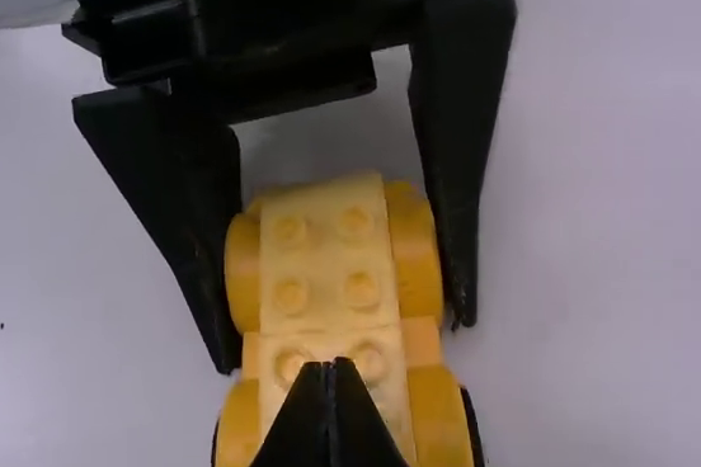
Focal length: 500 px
Prompt: The yellow curved block near (442, 437) — depth?
Response: The camera is 0.103 meters from the yellow curved block near (442, 437).

Prompt: how do i move the hand so it points straight at the yellow curved block near (442, 437), left/right and up/down
Response: Slide 0.023 meters right and 0.016 meters down.

